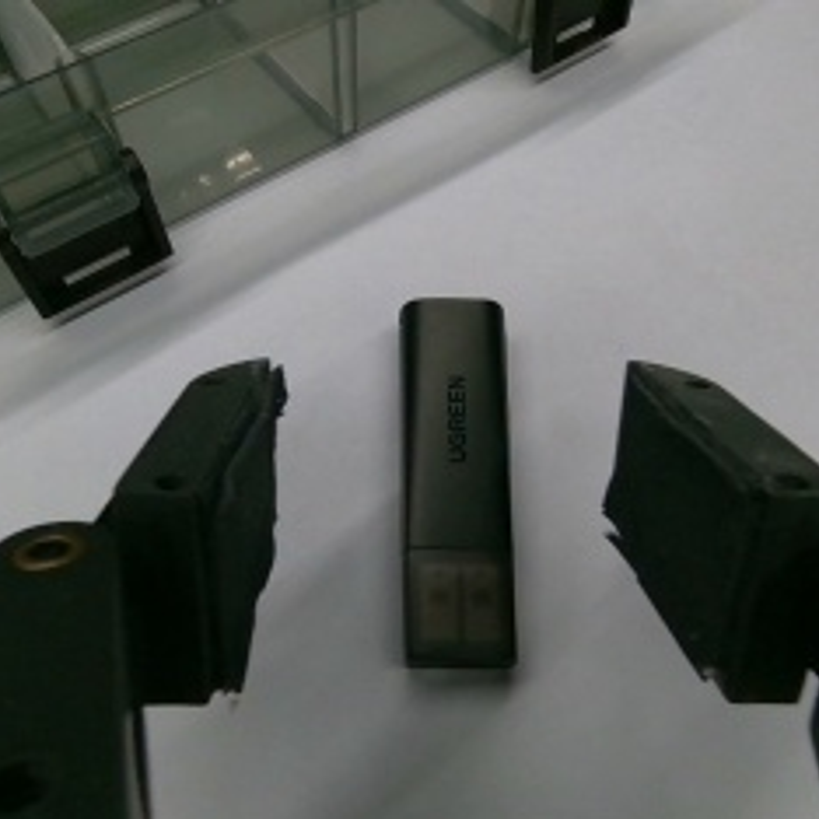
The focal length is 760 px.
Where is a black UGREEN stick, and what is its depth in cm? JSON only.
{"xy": [456, 474], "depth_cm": 11.9}
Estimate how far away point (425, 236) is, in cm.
15.2
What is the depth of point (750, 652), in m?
0.074
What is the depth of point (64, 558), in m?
0.068
